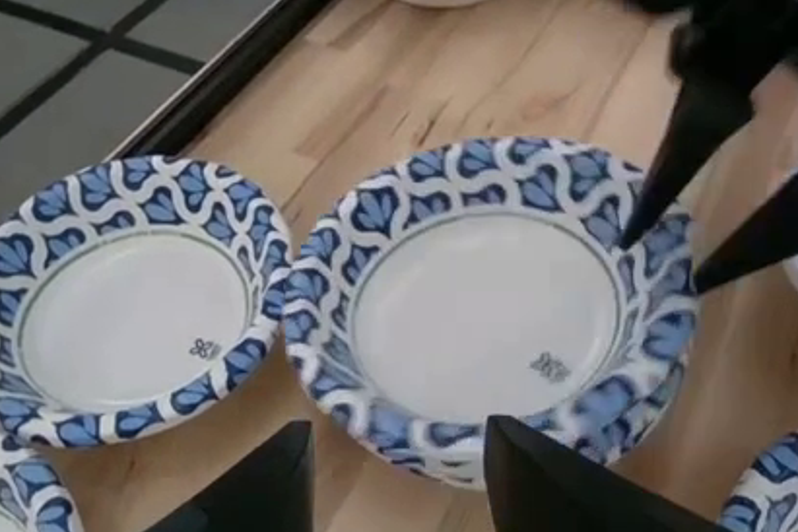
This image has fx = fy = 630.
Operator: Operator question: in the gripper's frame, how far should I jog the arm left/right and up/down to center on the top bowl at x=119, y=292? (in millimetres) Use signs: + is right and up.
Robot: (-141, -47)
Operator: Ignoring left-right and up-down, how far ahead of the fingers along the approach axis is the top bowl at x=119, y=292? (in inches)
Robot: 10.4
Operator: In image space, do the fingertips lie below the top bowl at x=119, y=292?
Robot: yes
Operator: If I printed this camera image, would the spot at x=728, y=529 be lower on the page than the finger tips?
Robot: yes
